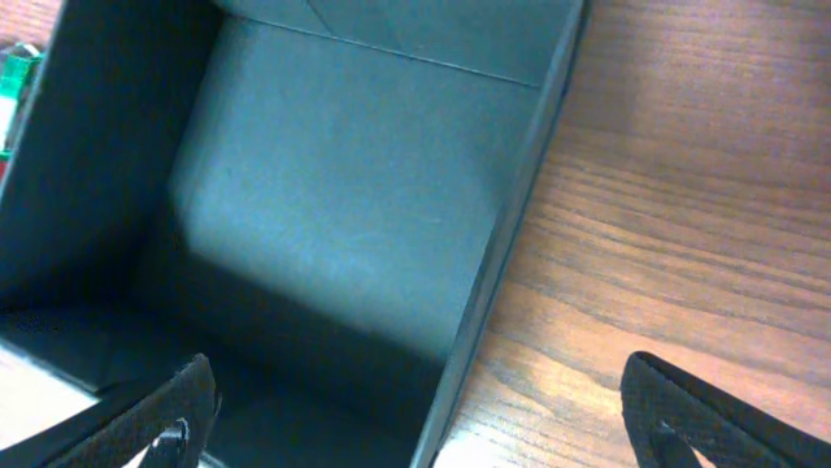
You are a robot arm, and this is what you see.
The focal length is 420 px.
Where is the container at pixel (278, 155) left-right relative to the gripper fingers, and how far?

It comes to 73mm to the left.

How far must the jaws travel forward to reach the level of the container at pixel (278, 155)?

152mm forward.

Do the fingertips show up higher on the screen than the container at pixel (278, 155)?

No.

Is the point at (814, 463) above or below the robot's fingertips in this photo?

In the photo, the point at (814, 463) is below the robot's fingertips.

